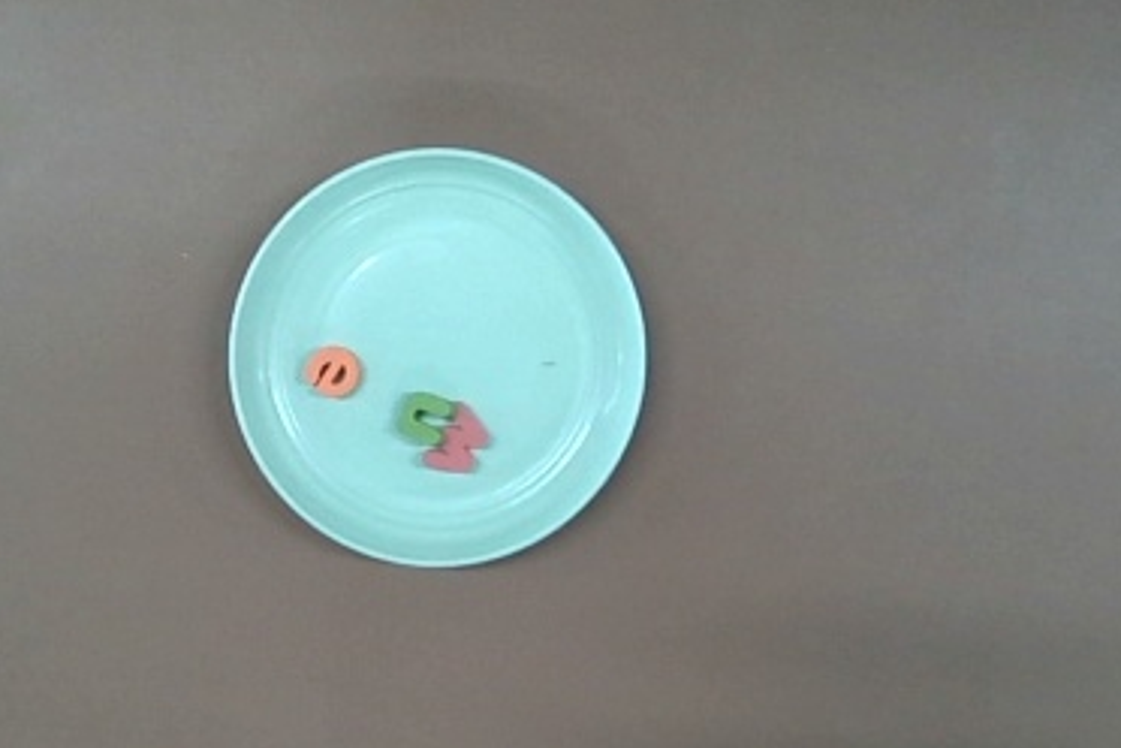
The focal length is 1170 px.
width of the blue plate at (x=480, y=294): 19.7 cm
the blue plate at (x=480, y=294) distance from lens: 57.0 cm
